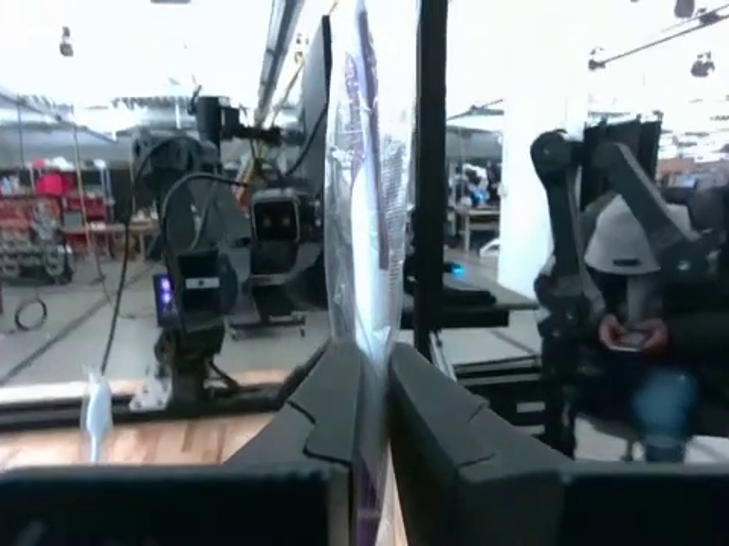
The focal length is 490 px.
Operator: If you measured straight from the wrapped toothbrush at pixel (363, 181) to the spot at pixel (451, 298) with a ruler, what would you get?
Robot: Approx. 104.9 cm.
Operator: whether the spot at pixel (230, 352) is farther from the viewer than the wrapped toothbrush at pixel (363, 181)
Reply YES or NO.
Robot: YES.
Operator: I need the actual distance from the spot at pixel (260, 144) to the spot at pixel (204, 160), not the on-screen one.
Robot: Approx. 67.0 cm.
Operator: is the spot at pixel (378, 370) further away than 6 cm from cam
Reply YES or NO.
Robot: YES.
